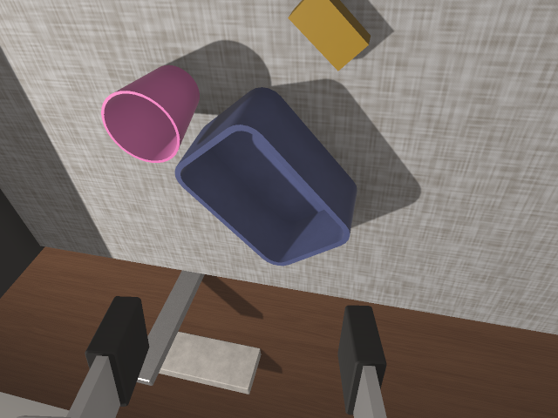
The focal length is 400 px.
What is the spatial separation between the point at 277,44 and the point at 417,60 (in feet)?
0.45

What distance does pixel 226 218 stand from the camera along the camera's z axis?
0.50 meters

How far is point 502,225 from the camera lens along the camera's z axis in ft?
1.63

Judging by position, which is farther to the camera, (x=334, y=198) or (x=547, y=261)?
(x=547, y=261)

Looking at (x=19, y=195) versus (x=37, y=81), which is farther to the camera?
(x=19, y=195)

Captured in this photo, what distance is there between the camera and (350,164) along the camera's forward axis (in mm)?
490

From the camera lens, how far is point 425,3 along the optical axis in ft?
1.16

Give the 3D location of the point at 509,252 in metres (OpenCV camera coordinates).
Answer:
(0.298, 0.056, 0.524)

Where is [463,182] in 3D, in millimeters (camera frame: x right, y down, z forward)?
(213, -31, 469)

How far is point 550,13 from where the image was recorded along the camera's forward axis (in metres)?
0.34

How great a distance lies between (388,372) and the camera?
2.26m

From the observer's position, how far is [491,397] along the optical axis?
2171mm

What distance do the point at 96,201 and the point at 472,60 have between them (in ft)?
1.88

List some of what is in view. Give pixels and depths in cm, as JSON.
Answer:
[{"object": "cup", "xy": [147, 120], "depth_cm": 47.2}, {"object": "block", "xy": [330, 30], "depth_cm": 36.6}, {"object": "bin", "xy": [265, 185], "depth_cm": 54.3}]

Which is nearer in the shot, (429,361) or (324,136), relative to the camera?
(324,136)

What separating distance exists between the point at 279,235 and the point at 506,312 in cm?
36.3

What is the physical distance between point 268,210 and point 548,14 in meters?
0.37

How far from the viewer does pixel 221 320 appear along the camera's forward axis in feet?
7.58
